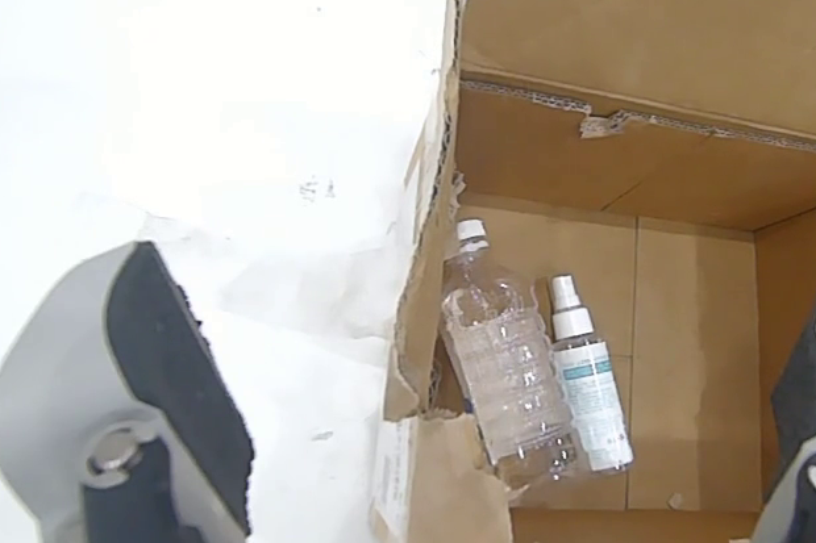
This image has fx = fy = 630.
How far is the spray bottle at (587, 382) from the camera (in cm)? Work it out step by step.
Physical size ≈ 13.9 cm
Edges: (557, 274), (612, 471)
Size in pixels = sqrt((612 - 557)^2 + (471 - 274)^2) = 205 px
Depth = focal length * physical size / size in pixels = 630 * 13.9 / 205 = 42.7 cm
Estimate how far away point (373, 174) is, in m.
0.451
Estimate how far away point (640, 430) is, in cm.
46.7
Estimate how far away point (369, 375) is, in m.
0.426
